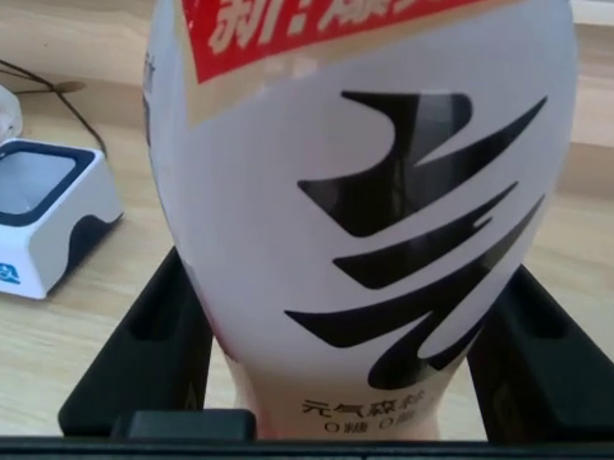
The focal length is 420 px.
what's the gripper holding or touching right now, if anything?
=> it looks to be holding a white drink bottle with big black lettering between its black fingers.
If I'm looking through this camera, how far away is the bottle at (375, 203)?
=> 5.7 cm
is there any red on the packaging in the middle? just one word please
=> yes
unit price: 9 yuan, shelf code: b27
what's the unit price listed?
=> 9 yuan
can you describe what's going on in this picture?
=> a mostly white container with bold black lettering and a red patch near the top fills the middle of the view, between two black gripper fingers. behind it is a light wood surface, with a small white and dark device off to the left and a thin dark cable near the top left corner.
